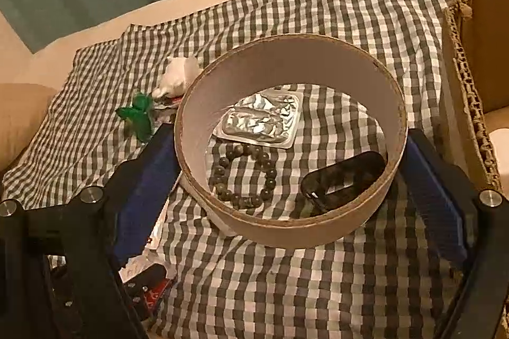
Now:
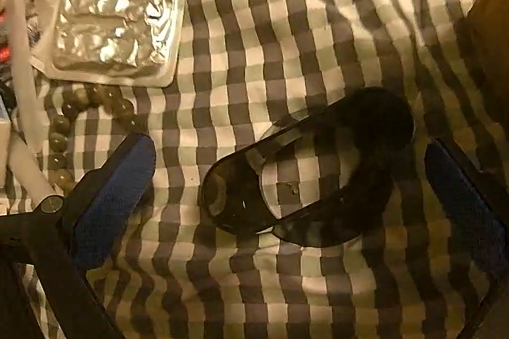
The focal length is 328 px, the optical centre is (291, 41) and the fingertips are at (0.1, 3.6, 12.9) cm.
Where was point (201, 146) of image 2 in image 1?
[301, 176]
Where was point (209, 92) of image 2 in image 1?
[309, 153]
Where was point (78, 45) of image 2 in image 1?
[241, 123]
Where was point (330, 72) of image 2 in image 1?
[364, 147]
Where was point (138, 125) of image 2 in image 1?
[270, 165]
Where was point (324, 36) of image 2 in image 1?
[364, 131]
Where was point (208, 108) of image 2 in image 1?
[307, 160]
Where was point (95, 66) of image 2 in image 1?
[249, 135]
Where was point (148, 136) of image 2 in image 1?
[274, 170]
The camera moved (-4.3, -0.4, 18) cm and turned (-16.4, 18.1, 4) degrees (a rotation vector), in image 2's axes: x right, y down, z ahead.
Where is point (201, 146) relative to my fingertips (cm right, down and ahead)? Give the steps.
Match in image 1: (301, 176)
Lens distortion: too large to triangulate
Estimated depth ≈ 14.6 cm
Right of the camera ≈ -4.3 cm
Down from the camera ≈ 5.0 cm
From the fingertips = (right, down, depth) - fingertips = (-4.3, 5.0, 14.6) - (0.1, 3.6, 12.9) = (-4.4, 1.4, 1.7) cm
Between the fingers? maybe
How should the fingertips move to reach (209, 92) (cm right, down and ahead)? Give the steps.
Match in image 1: (309, 153)
Lens distortion: too large to triangulate
Estimated depth ≈ 15.8 cm
Right of the camera ≈ -4.1 cm
Down from the camera ≈ 2.5 cm
From the fingertips = (right, down, depth) - fingertips = (-4.1, 2.5, 15.8) - (0.1, 3.6, 12.9) = (-4.2, -1.1, 2.9) cm
Between the fingers? no
